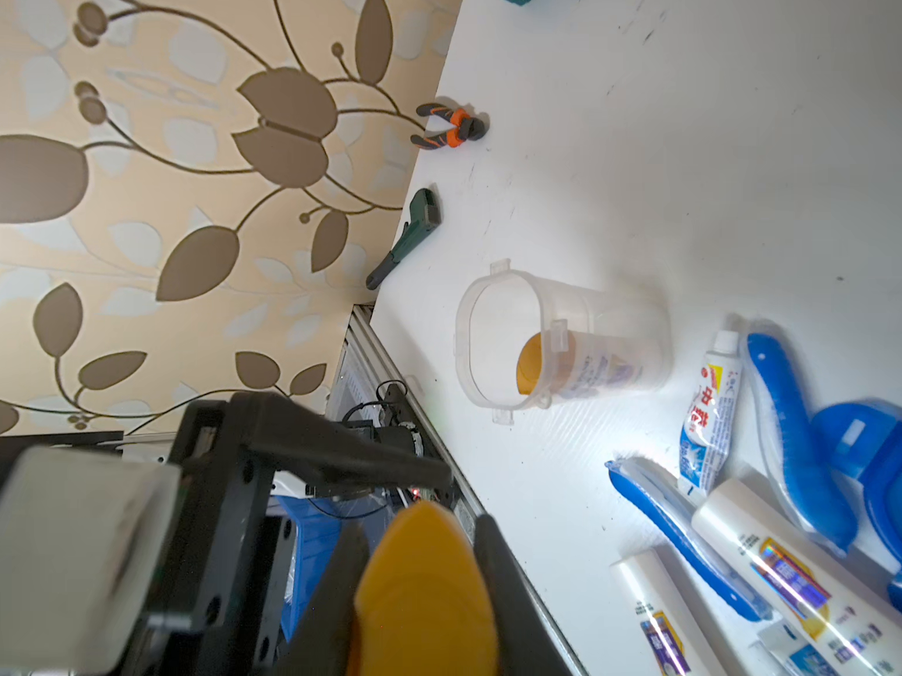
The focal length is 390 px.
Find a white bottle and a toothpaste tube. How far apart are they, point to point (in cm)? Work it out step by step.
White bottle: at (858, 630), depth ≈ 17.8 cm
Toothpaste tube: at (707, 430), depth ≈ 24.8 cm
Gap across the image ≈ 6.9 cm
Depth gap = 24.8 − 17.8 = 7.0 cm
Distance = √(gap across the image² + depth gap²) = √(6.9² + 7.0²) = 9.8 cm
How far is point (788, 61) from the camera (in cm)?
22.4
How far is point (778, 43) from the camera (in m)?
0.23
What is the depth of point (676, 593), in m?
0.26
